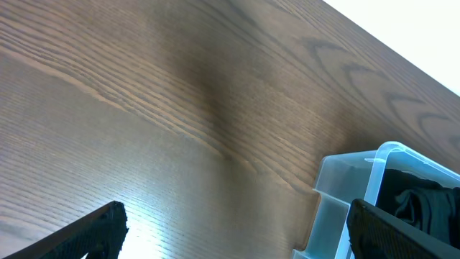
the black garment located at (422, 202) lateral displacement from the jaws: Right: 22.9 centimetres.
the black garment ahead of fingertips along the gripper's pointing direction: 14.0 centimetres.
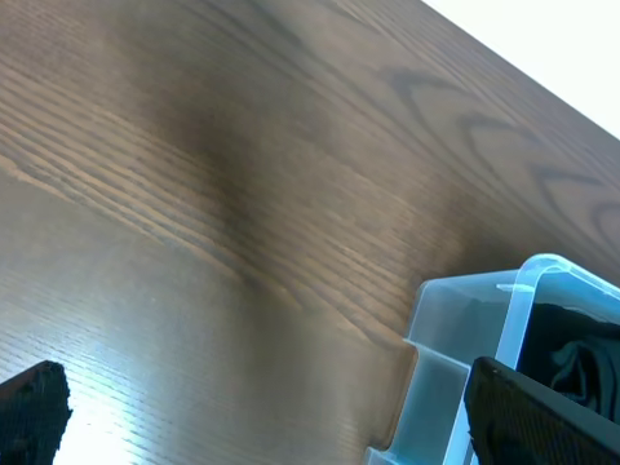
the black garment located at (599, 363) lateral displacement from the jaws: Right: 22.9 centimetres.
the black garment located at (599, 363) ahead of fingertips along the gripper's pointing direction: 14.0 centimetres.
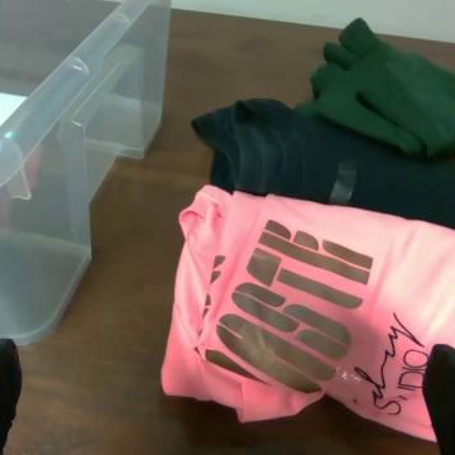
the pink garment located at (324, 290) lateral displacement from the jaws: Right: 5.2 centimetres.
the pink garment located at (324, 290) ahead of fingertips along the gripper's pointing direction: 10.4 centimetres.
